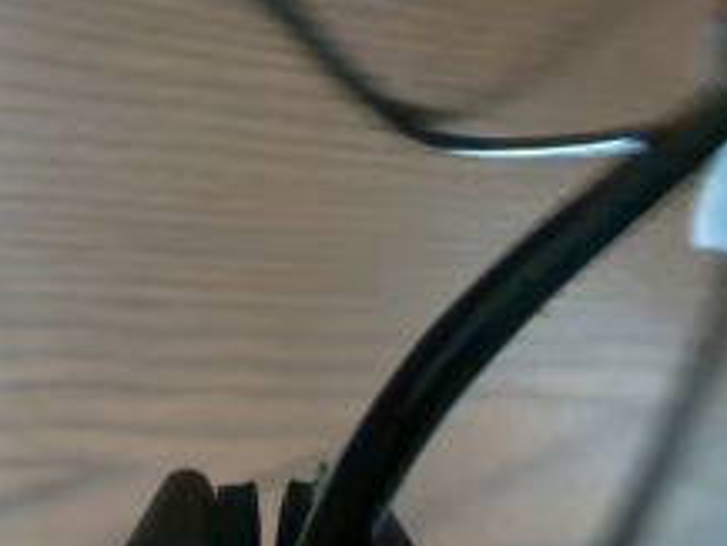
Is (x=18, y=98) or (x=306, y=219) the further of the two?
(x=306, y=219)

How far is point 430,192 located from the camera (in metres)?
0.26

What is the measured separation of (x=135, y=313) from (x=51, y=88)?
59 millimetres

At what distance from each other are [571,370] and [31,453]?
0.17 metres

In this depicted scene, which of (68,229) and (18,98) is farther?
(68,229)

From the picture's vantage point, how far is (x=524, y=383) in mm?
326

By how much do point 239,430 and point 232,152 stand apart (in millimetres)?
81

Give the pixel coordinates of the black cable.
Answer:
(497, 309)

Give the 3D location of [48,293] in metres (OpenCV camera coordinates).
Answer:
(-0.063, 0.004, 0.215)

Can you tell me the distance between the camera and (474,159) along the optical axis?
0.849 feet

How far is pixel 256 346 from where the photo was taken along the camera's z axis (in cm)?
25.6

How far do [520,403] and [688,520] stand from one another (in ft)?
0.49

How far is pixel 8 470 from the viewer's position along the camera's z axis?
0.24m

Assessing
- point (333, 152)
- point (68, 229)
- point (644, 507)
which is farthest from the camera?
point (644, 507)

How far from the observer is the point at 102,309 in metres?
0.23

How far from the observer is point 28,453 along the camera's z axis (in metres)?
0.24

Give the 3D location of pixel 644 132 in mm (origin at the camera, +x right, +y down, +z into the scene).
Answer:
(72, -37, 288)

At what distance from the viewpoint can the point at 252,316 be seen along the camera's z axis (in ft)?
0.82
